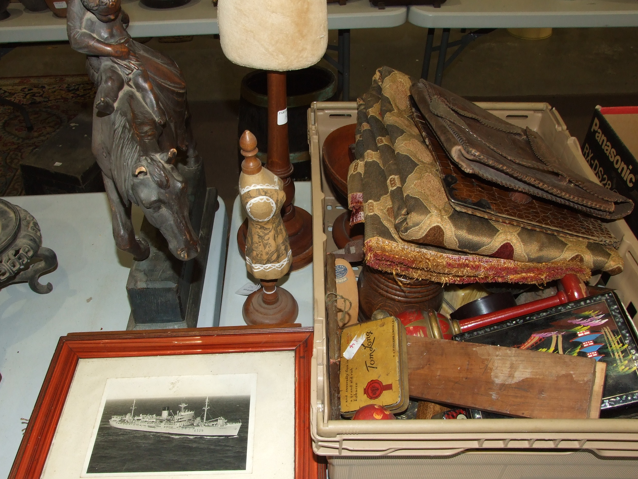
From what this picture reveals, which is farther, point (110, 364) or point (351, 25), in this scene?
point (351, 25)

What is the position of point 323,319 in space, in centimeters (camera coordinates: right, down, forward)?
(1, 13, 81)

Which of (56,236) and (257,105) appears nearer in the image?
(56,236)

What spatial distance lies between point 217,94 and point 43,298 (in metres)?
2.06

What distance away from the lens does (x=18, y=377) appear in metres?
1.06

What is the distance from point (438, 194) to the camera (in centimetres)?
88

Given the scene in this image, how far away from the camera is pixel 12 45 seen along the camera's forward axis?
2055mm

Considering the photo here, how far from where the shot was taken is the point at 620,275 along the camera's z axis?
99cm

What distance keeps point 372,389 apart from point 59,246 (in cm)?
96

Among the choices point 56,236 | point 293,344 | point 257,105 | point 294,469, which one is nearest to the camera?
point 294,469

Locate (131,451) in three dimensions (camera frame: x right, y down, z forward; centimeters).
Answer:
(-33, 37, 85)

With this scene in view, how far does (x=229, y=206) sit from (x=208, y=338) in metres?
1.33

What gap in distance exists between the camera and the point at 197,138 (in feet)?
8.79

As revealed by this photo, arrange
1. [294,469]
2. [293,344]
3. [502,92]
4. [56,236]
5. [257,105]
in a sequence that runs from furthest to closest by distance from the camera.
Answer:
[502,92]
[257,105]
[56,236]
[293,344]
[294,469]

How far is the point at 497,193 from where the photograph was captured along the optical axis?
91 cm

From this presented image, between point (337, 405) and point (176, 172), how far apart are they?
0.46 m

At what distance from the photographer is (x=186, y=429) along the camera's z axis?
34.7 inches

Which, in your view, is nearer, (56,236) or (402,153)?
(402,153)

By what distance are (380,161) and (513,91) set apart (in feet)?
7.82

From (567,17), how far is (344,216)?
127 centimetres

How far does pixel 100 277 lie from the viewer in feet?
4.13

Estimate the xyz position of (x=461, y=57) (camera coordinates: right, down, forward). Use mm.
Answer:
(917, -1174, 3314)

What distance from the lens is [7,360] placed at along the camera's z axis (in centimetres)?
109
